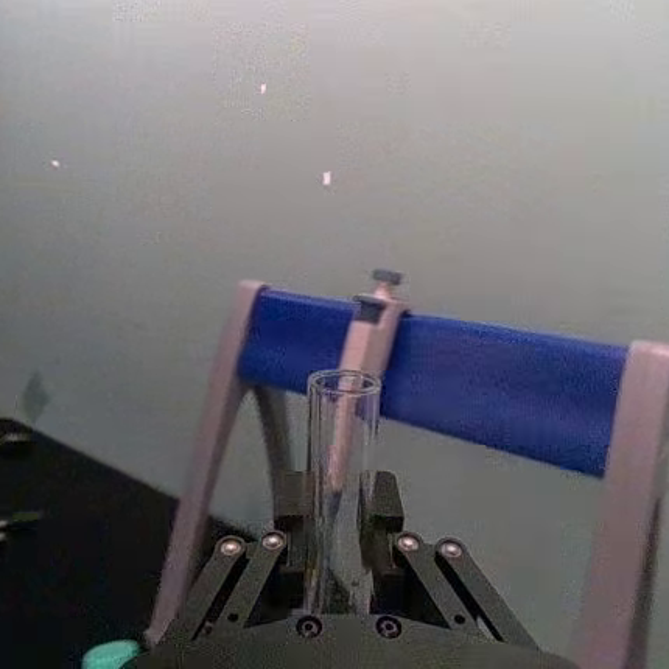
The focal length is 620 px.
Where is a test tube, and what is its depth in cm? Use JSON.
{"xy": [344, 397], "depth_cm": 14.1}
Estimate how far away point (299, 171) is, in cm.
56.8
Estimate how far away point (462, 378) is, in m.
0.360
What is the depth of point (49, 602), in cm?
49.1
